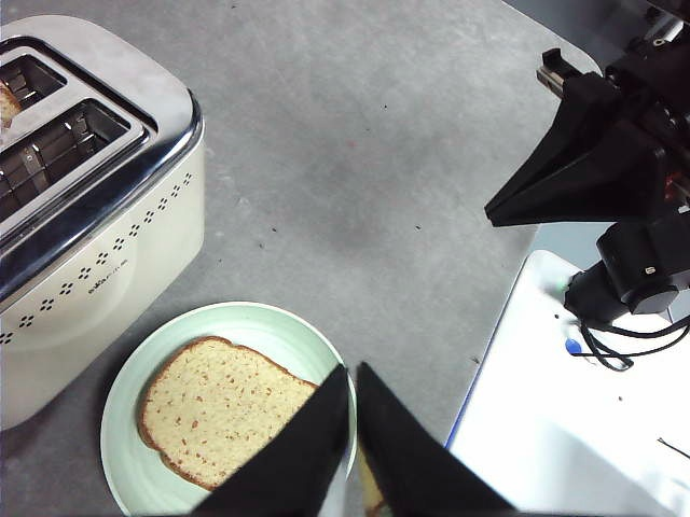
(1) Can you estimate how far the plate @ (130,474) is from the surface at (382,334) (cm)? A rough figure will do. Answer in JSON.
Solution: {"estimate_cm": 25}
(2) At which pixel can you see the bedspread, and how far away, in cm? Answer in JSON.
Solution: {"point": null, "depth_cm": null}
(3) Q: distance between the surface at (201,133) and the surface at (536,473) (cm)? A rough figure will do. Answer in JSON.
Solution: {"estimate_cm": 42}
